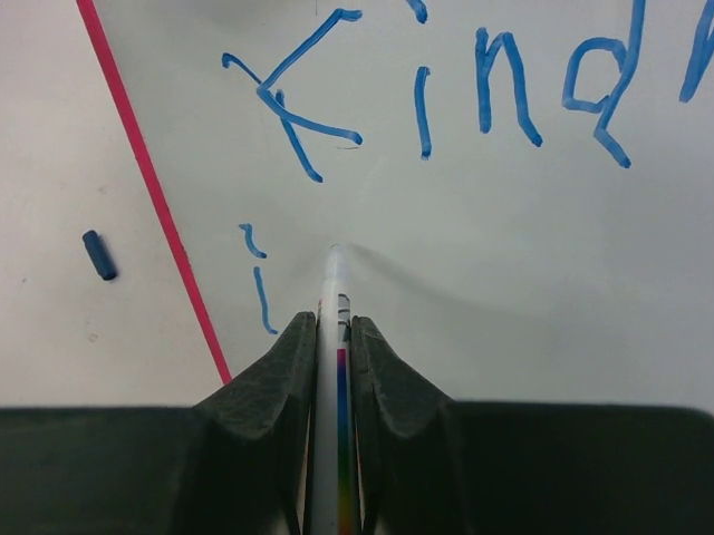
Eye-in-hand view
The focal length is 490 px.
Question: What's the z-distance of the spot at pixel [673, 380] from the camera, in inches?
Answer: ~8.2 in

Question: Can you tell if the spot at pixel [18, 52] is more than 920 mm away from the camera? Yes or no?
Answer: no

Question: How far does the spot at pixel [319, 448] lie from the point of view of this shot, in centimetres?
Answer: ~9.8 cm

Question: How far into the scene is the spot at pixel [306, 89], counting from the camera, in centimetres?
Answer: ~16.8 cm

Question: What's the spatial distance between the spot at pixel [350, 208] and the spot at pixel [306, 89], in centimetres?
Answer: ~4.8 cm

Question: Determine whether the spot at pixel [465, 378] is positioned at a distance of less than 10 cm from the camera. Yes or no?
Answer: no

